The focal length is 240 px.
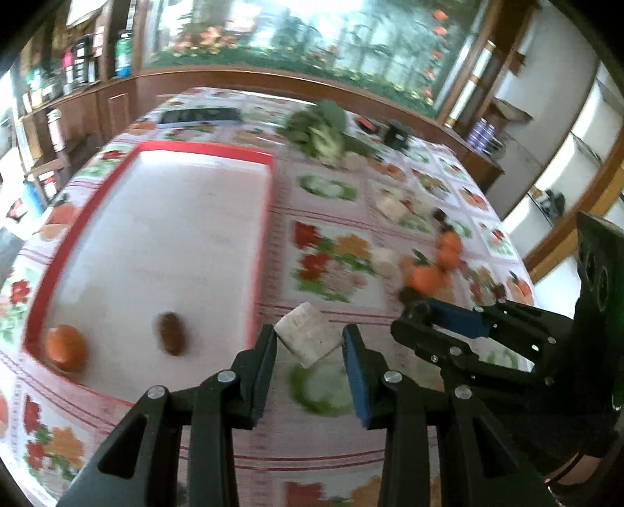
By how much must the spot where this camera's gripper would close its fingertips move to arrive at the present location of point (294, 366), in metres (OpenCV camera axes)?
(-0.010, 0.040, 0.042)

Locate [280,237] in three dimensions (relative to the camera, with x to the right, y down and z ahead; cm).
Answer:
(-2.8, -3.2, 24.2)

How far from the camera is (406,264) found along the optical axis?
0.270 meters

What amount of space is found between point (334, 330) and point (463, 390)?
0.064m

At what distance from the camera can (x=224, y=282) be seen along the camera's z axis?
194 millimetres

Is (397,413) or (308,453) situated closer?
(397,413)

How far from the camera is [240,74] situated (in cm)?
85.4

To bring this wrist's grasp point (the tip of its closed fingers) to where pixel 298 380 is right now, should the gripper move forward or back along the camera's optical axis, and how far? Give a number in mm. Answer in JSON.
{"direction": "forward", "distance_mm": 37}

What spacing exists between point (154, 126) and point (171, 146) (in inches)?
5.84

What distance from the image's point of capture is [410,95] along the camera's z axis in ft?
3.378

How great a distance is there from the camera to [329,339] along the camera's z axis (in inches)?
4.18

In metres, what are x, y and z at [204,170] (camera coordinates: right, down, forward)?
(-0.134, -0.128, 0.272)

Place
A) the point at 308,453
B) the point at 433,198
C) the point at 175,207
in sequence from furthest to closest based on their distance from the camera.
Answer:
the point at 433,198, the point at 175,207, the point at 308,453

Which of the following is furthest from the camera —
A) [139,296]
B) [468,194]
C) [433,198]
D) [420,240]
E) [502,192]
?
[502,192]

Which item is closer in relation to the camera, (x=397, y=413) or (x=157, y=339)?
(x=397, y=413)

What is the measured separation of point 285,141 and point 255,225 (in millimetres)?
215

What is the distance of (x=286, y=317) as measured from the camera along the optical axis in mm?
111

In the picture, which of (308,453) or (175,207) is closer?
(308,453)

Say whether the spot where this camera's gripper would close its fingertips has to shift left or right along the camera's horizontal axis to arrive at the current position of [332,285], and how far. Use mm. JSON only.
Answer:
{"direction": "right", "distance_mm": 23}

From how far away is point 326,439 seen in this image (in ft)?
0.471

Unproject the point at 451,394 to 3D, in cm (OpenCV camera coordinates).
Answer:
(5.0, 4.4, 6.4)

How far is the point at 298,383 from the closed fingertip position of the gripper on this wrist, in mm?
63

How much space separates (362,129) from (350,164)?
0.249 m

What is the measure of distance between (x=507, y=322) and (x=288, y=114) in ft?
1.740

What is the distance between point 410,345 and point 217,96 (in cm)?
63.2

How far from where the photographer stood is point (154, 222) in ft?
0.683

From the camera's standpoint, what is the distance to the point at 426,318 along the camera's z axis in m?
0.145
